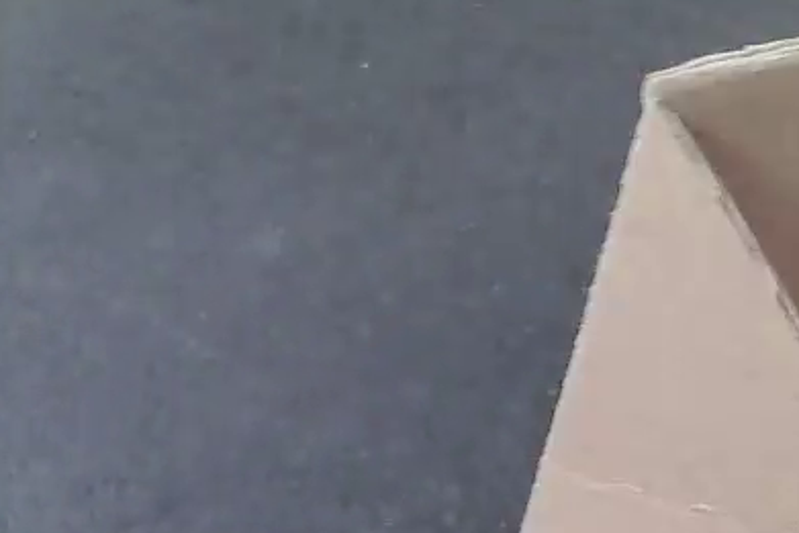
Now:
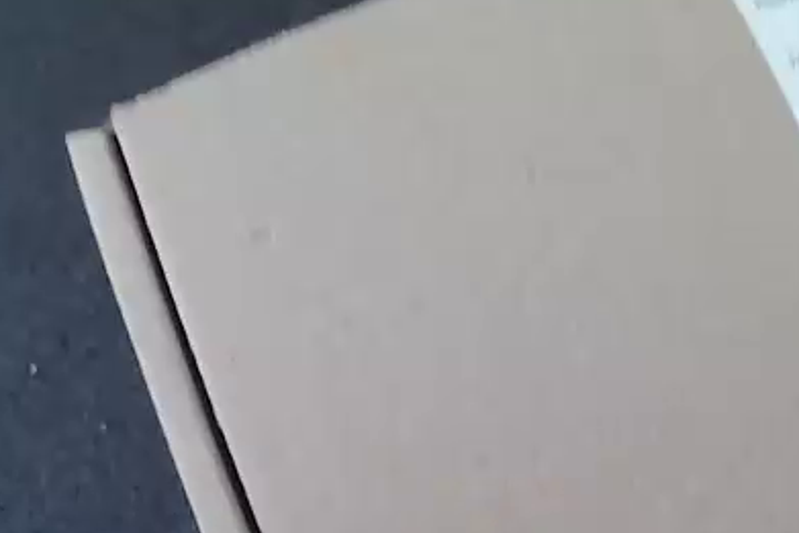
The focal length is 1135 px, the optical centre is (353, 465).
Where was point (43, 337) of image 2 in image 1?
out of view
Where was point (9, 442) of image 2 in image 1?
out of view
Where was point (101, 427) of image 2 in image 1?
out of view
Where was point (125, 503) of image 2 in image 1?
out of view
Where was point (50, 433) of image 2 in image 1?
out of view
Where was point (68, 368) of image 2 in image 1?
out of view
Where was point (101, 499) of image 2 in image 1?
out of view
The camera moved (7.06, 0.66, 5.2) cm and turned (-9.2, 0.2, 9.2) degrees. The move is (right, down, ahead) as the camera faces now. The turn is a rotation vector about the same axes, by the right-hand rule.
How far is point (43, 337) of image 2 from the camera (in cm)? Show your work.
Same point in image 1: out of view, so can't triangulate
Depth by eye ≈ 26.0 cm
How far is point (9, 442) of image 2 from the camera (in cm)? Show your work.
Same point in image 1: out of view, so can't triangulate
Depth by eye ≈ 25.6 cm
